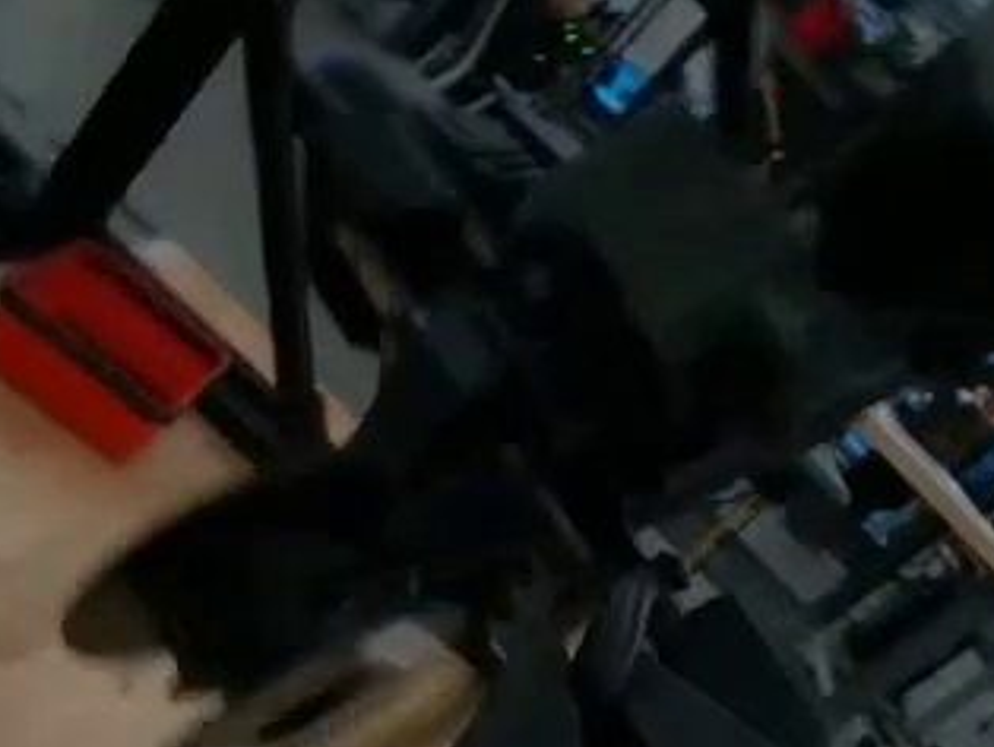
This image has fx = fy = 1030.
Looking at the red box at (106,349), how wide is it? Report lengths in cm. 11.2
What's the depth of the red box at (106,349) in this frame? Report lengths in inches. 22.3
